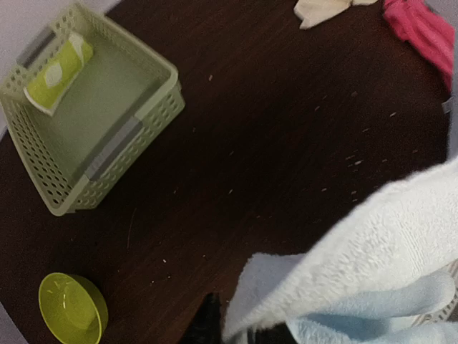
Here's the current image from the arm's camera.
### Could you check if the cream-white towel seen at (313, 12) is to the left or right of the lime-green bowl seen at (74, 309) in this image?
Right.

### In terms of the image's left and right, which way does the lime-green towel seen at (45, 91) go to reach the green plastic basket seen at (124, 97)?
Right.

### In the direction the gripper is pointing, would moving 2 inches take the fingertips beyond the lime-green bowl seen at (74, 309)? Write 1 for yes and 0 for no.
0

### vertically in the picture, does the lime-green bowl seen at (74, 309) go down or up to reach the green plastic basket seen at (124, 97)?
Up.

